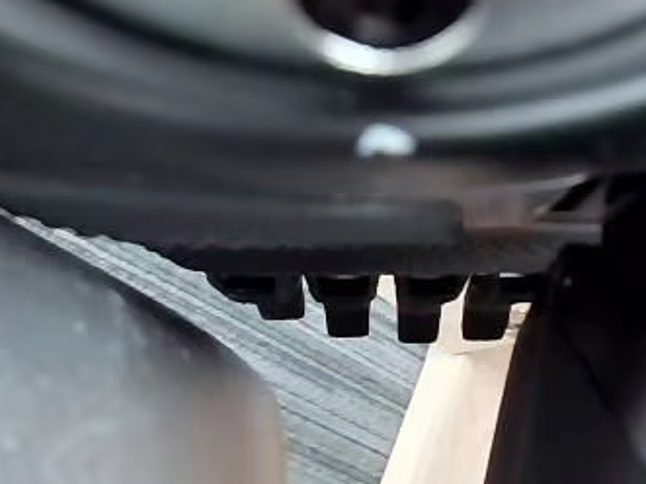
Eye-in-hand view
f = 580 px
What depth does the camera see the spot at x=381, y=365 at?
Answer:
60.0 cm.
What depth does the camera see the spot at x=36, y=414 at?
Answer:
6.1 cm.
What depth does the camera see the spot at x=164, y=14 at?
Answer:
5.4 cm.
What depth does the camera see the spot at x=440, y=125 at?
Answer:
5.5 cm.
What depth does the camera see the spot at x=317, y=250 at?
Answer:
8.9 cm.
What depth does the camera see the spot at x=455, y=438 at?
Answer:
54.3 cm.
